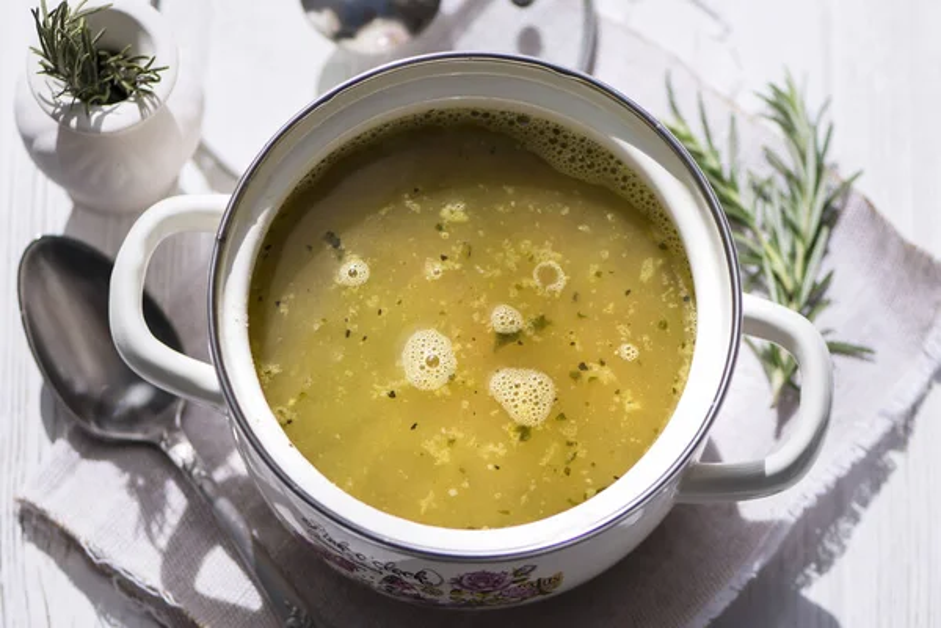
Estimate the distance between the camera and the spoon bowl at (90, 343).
Its depth is about 0.736m.
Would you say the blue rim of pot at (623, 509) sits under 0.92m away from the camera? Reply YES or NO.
YES
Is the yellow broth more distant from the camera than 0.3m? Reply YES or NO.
YES
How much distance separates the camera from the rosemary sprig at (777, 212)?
Looks like 0.742m.
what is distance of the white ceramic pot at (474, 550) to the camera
Depth: 0.605m.
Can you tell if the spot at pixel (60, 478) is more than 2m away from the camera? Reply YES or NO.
NO
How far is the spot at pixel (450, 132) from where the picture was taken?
I'd estimate 0.673m.
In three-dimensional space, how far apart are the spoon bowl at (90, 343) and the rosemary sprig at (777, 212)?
The distance is about 0.278m.
